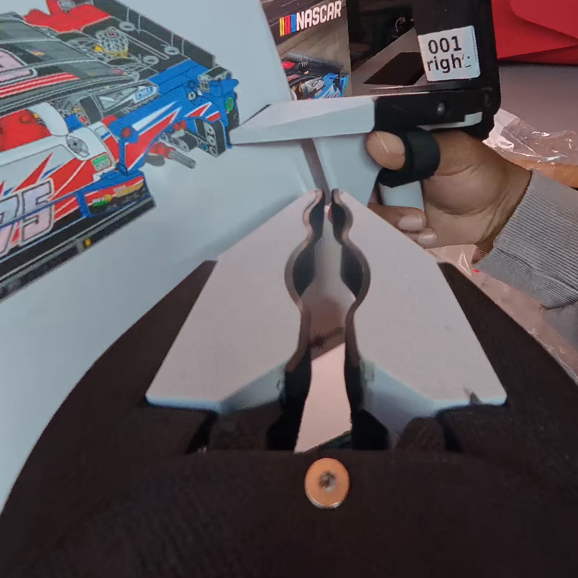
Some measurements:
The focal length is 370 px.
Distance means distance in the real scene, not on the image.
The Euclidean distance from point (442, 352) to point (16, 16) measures 15.5 centimetres.
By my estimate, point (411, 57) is 83.4 centimetres from the camera.
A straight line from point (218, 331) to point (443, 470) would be 4.8 centimetres long.
